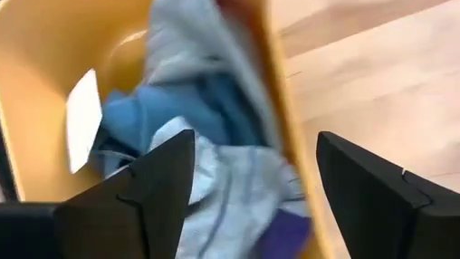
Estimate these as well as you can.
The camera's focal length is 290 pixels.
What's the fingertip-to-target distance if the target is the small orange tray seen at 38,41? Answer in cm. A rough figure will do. 15 cm
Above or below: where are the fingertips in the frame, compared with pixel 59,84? below
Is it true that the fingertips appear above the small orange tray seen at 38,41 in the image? no
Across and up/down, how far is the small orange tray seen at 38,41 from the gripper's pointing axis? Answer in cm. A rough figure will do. 13 cm left / 3 cm up
